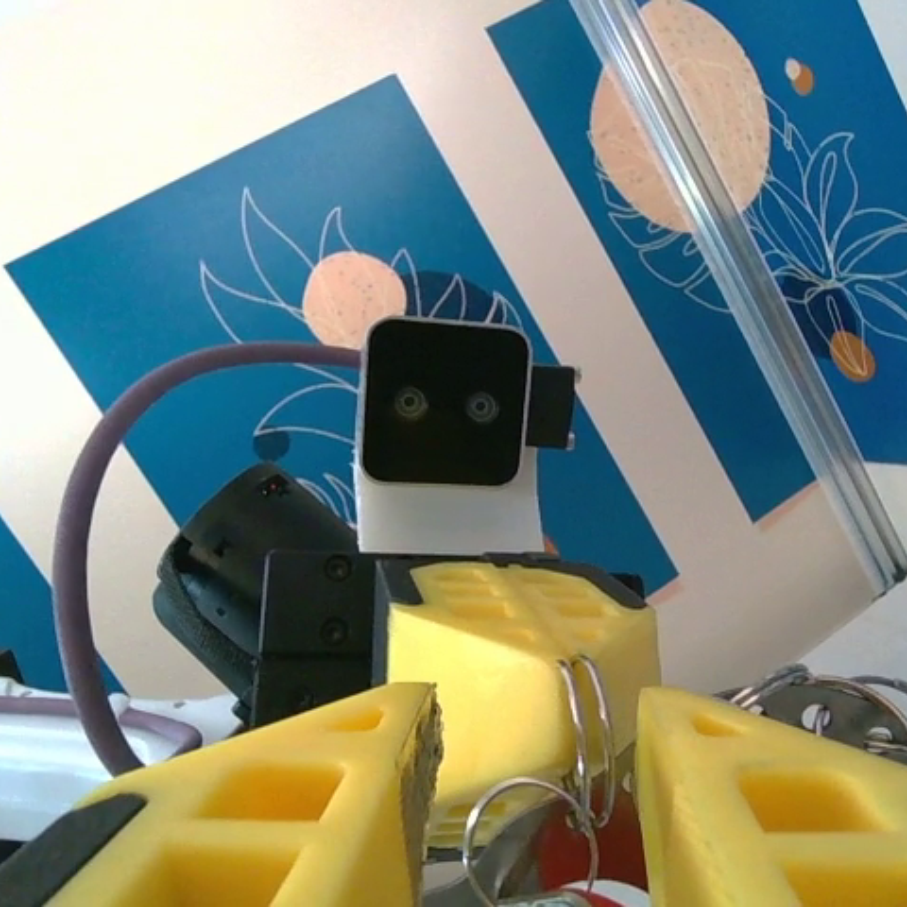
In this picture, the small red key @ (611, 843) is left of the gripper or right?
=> Confirmed: right.
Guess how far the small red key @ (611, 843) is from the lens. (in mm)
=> Roughly 138mm.
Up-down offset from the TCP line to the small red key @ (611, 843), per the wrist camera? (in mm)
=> Nudge it 55mm down.
